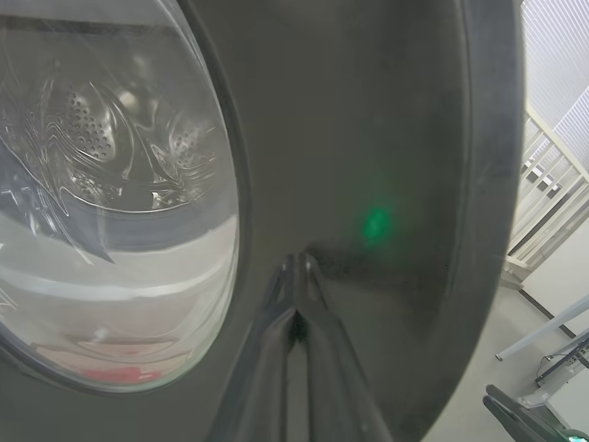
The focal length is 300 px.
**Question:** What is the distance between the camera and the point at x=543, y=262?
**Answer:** About 218.6 centimetres

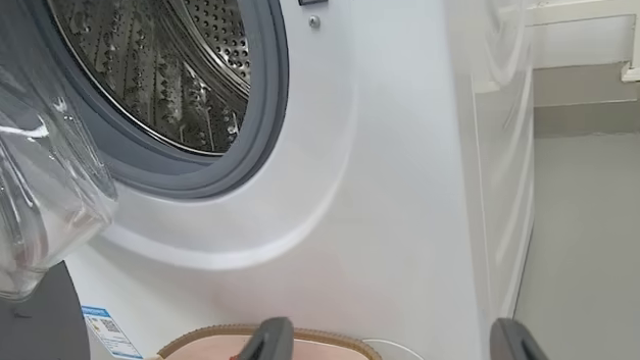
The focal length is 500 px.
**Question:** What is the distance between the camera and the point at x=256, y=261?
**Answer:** About 54.5 centimetres

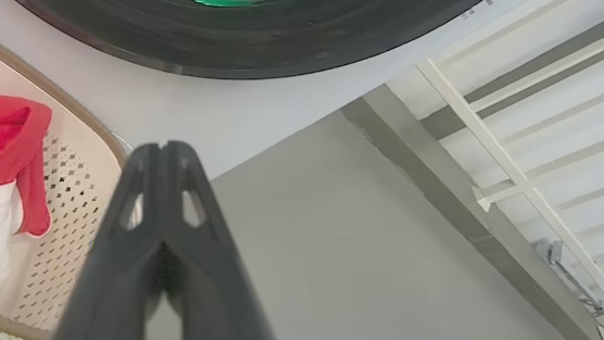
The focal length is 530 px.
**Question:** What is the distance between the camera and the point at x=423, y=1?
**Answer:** About 41.5 centimetres

